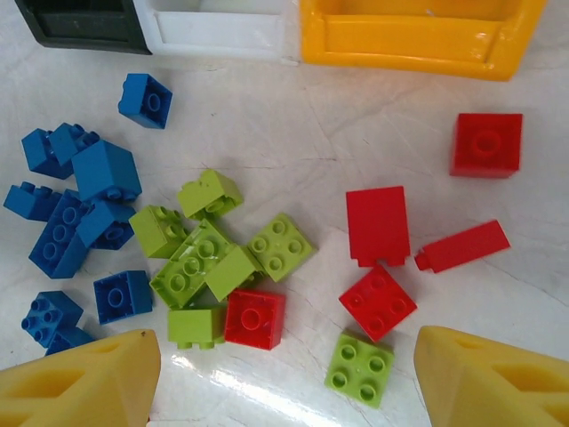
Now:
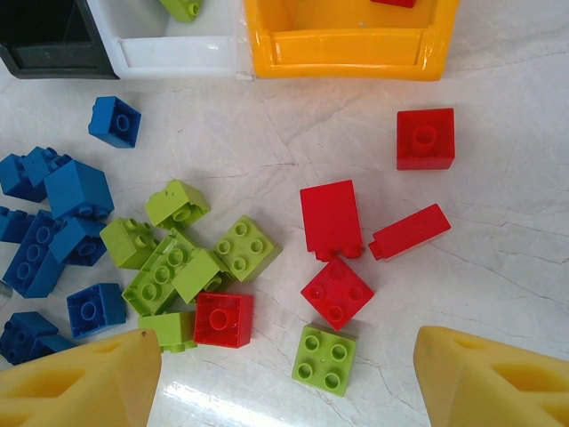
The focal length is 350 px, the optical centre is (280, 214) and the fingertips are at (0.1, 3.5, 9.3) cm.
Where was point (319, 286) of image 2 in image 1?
[360, 295]
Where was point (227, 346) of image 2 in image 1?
[258, 347]
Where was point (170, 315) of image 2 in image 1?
[201, 311]
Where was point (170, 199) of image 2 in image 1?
[204, 190]
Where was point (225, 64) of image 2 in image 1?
[269, 47]
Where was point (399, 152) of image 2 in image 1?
[456, 158]
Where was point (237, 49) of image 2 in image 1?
[285, 31]
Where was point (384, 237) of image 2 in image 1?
[435, 251]
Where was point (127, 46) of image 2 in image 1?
[163, 20]
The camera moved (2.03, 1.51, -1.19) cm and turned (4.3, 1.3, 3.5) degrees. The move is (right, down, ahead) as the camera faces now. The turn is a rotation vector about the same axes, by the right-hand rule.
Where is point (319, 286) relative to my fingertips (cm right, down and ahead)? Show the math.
Match in image 1: (360, 295)
Lens distortion: small
With the camera's turn undone = (360, 295) rotated by (-4.3, -1.3, -3.5) degrees = (359, 318)
Disparity in x = 359 - 319 = 40 px
Pixels from centre = 359 - 280 = 79 px
Depth = (focal length · move right - pixels from centre · move ahead) / disparity = (350 · 2.03 - 79 · (-1.19)) / 40 = (710.5 - (-94.01)) / 40 = 804.51 / 40 = 20.1 cm
Right of the camera = (x - centre x) · depth / focal length = (319 - 280) · 20.1 / 350 = 2.2 cm
Down from the camera = (y - centre y) · depth / focal length = (286 - 214) · 20.1 / 350 = 4.1 cm
From the fingertips = (right, down, depth) - fingertips = (2.2, 4.1, 20.1) - (0.1, 3.5, 9.3) = (2.1, 0.6, 10.8) cm
Between the fingers? no
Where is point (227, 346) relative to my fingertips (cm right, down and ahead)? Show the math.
Match in image 1: (258, 347)
Lens distortion: small
With the camera's turn undone = (258, 347) rotated by (-4.3, -1.3, -3.5) degrees = (258, 380)
Disparity in y = 380 - 346 = 34 px
Pixels from centre = 380 - 214 = 166 px
Depth = (focal length · move down - pixels from centre · move ahead) / disparity = (350 · 1.51 - 166 · (-1.19)) / 34 = (528.5 - (-197.54)) / 34 = 726.04 / 34 = 21.4 cm
Right of the camera = (x - centre x) · depth / focal length = (227 - 280) · 21.4 / 350 = -3.2 cm
Down from the camera = (y - centre y) · depth / focal length = (346 - 214) · 21.4 / 350 = 8.1 cm
From the fingertips = (right, down, depth) - fingertips = (-3.2, 8.1, 21.4) - (0.1, 3.5, 9.3) = (-3.3, 4.6, 12.1) cm
Between the fingers? no
